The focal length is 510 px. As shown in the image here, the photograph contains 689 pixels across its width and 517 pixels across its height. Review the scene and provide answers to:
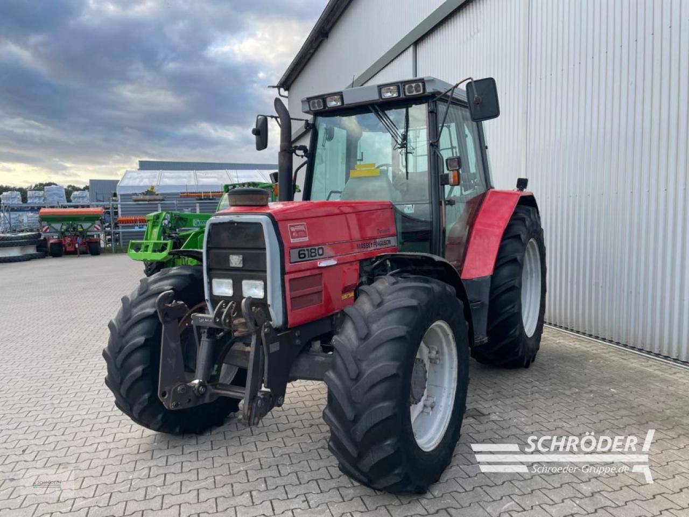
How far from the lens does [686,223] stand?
4617 millimetres

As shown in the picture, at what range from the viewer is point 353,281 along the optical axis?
130 inches

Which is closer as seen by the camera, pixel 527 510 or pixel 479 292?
pixel 527 510

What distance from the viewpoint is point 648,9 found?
485 centimetres

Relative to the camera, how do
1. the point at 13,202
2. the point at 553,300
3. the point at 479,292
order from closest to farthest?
the point at 479,292 → the point at 553,300 → the point at 13,202

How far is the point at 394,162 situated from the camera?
146 inches

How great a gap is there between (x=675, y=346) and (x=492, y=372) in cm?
183

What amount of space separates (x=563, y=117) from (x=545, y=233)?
1446 mm

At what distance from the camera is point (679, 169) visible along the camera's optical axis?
4.64 metres

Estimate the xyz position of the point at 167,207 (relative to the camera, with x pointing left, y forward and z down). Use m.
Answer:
(8.38, 23.94, -2.41)

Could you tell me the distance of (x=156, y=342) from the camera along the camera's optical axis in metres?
3.21

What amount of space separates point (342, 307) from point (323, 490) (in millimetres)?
1069

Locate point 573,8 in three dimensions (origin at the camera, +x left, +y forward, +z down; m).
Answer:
(-2.60, 5.74, -2.84)

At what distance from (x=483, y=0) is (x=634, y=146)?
358cm

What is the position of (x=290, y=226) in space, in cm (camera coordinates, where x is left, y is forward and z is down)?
(31, 286, -18)

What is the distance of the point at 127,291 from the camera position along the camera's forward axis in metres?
10.8

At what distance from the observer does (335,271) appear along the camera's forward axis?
3.14 metres

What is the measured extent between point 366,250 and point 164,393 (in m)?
1.51

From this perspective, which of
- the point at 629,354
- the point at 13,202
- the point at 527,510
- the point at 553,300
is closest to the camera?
the point at 527,510

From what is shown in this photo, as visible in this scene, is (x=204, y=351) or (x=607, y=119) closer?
(x=204, y=351)

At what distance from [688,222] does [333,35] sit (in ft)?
42.9

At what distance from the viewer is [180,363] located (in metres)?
3.01

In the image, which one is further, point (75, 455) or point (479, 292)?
point (479, 292)
